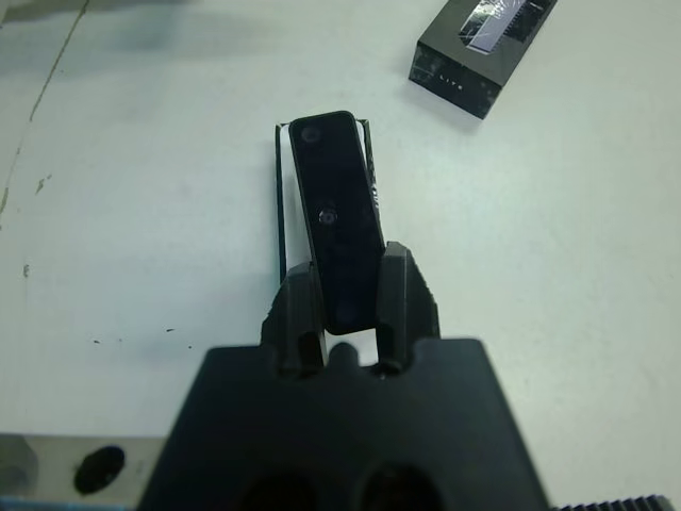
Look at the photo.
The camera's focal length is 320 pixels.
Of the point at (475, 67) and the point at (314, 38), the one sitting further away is the point at (314, 38).
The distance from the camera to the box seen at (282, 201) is 16.6 centimetres.
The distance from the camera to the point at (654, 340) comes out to 16.7 centimetres.
